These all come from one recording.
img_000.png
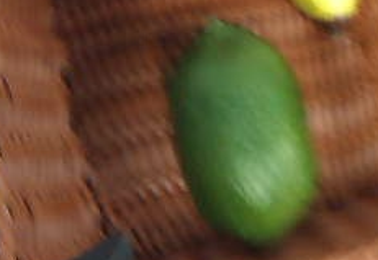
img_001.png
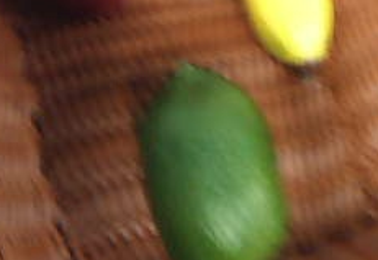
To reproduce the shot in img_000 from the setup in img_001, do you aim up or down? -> down
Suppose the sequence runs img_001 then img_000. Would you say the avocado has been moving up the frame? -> yes
